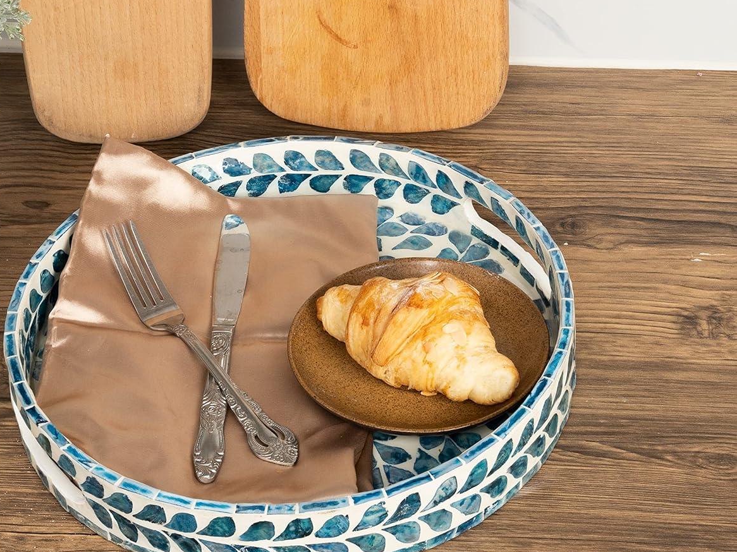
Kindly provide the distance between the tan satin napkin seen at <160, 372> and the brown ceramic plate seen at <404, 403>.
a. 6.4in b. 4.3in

a.

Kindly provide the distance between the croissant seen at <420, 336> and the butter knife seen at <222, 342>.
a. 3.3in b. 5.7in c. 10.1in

b.

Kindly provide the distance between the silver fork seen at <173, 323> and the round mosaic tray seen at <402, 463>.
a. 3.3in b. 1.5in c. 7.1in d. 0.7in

c.

